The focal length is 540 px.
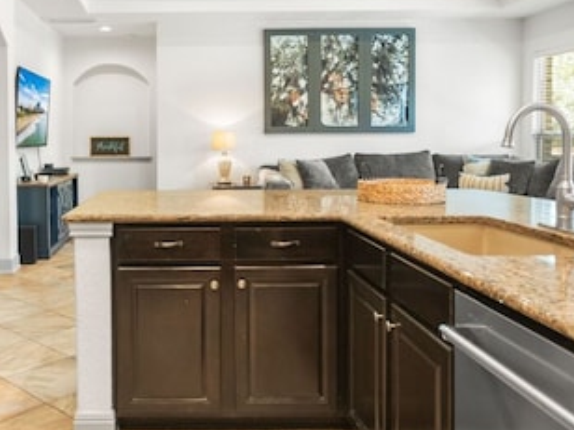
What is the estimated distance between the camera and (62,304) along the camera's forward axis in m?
3.73

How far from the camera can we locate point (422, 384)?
5.32 ft

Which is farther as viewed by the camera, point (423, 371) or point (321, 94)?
point (321, 94)

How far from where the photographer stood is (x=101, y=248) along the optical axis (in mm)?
2019

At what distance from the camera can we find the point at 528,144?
278 inches

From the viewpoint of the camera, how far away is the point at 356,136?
21.9ft

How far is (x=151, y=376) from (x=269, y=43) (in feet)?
16.2

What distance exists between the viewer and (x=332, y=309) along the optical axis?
219cm

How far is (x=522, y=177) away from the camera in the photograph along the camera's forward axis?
20.3 feet

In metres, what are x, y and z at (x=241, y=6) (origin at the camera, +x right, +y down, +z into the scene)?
(-0.53, -2.39, 5.91)

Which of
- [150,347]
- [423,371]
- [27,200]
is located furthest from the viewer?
[27,200]

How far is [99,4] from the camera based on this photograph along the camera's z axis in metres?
5.42

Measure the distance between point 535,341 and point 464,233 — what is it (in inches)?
42.3

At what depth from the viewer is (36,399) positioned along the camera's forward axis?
2427 mm

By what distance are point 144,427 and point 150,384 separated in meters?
0.23

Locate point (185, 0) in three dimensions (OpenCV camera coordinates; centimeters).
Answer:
(-114, -241, 568)

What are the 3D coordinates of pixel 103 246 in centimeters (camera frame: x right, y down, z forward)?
(-72, 12, 202)

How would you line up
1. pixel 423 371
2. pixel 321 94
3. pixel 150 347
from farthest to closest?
pixel 321 94 → pixel 150 347 → pixel 423 371

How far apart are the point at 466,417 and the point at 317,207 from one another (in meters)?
1.07

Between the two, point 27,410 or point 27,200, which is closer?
point 27,410

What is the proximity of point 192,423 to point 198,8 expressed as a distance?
15.7 ft

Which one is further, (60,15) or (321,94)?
(321,94)

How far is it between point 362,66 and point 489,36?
1.58m
